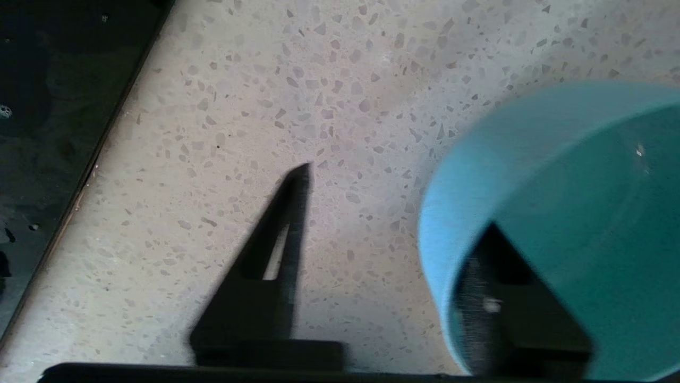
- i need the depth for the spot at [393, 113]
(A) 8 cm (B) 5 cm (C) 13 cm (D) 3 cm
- (C)
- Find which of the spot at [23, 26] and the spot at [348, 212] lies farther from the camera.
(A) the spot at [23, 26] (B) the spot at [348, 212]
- (B)
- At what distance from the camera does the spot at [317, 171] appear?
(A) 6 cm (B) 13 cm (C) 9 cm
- (B)
